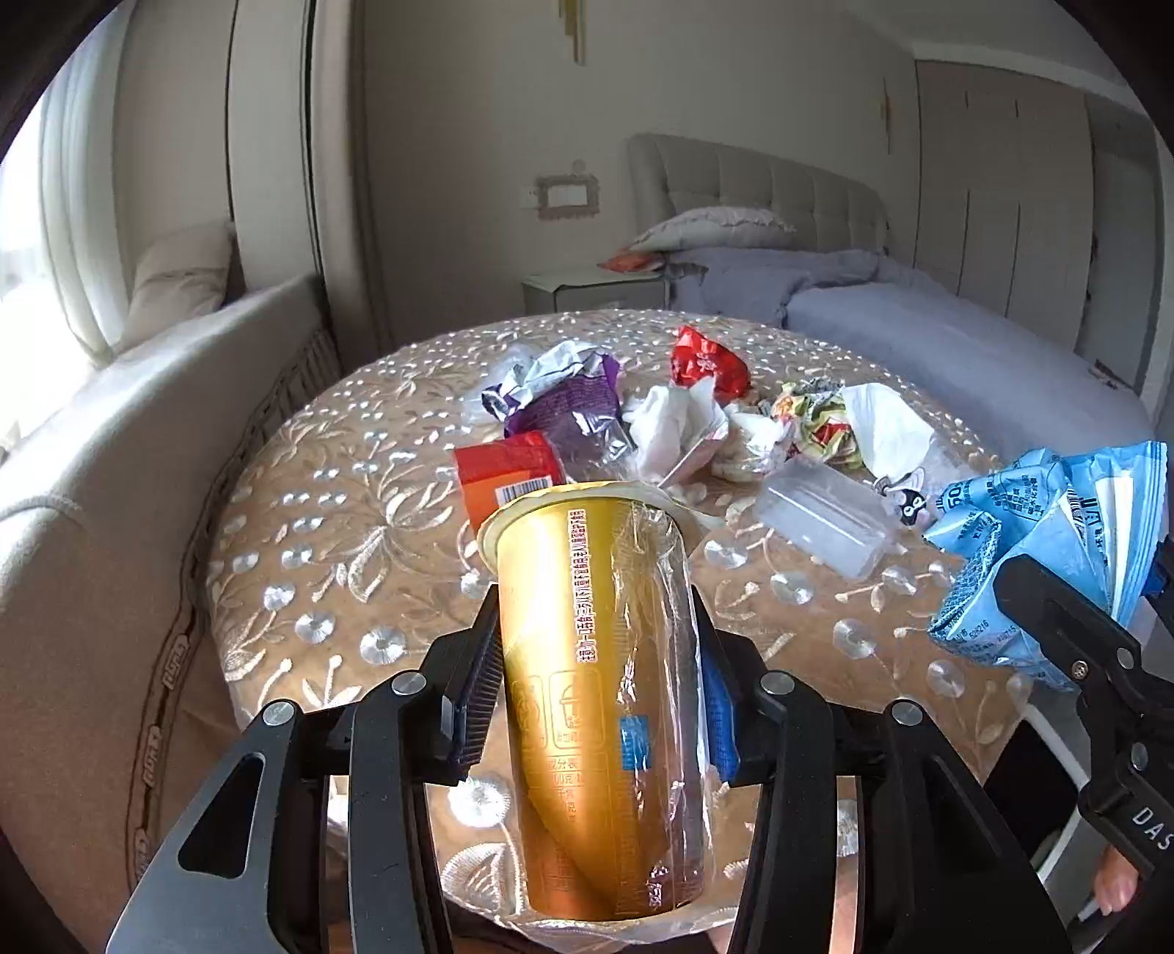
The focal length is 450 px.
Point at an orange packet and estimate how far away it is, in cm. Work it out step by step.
Pixel: (506, 470)
Opposite edges: (462, 492), (559, 462)
Size in pixels = √((559 - 462)² + (492 - 462)²) = 102 px
True size ≈ 5.7 cm
Distance = focal length × true size / size in pixels = 450 × 5.7 / 102 = 25.1 cm
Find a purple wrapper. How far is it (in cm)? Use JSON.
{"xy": [565, 395], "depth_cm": 28.4}
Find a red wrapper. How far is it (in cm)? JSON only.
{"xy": [704, 361], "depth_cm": 34.3}
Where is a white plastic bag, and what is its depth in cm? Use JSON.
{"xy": [886, 433], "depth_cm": 26.8}
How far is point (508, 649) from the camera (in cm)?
9.3
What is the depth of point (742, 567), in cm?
23.9
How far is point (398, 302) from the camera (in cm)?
152.8
